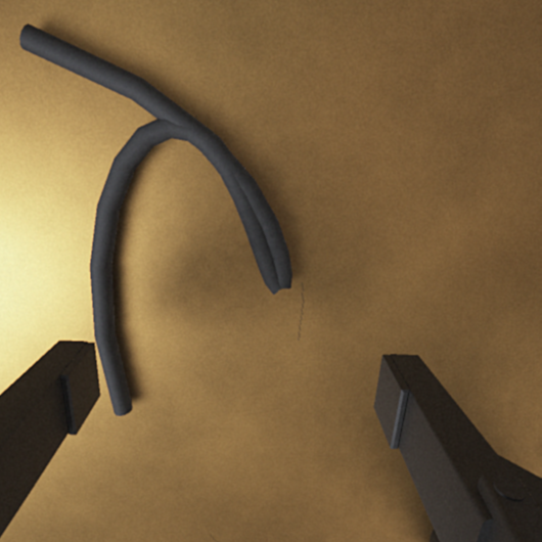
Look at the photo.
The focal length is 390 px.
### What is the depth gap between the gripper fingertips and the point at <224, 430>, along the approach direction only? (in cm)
approx. 3.1 centimeters

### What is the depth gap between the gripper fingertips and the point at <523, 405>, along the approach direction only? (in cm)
approx. 3.6 centimeters

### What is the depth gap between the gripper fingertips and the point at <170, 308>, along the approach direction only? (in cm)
approx. 2.9 centimeters

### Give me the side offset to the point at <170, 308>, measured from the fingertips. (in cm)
left 2.5 centimeters

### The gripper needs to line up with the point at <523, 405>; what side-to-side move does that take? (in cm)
right 11.1 centimeters

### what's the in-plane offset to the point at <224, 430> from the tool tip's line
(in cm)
left 0.8 centimeters, then down 4.7 centimeters

